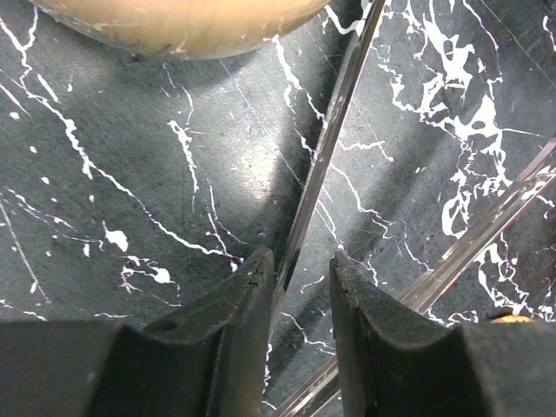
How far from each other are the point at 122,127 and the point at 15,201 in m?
0.042

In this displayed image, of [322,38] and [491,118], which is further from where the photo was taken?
[491,118]

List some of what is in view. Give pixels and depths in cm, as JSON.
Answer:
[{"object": "black marbled tabletop", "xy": [101, 191], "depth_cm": 13.8}]

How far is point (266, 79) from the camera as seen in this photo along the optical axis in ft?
0.483

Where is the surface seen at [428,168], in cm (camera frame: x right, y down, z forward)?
(7.6, -2.0, 18.3)

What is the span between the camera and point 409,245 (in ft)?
0.627

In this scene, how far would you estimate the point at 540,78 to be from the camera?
0.194 metres

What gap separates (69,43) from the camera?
0.408 feet

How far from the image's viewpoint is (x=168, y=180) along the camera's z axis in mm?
144

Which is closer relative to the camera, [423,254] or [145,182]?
[145,182]

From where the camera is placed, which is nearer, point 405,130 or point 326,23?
point 326,23

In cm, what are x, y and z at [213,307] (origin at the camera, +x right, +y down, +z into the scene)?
(-1.5, 2.3, 8.8)

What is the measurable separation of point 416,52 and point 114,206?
0.142 meters

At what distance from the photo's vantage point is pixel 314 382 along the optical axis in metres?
0.191

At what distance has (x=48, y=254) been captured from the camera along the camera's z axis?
5.40 inches

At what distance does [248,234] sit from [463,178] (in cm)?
11.9

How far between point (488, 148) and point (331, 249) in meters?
0.104

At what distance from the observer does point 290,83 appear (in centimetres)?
15.1
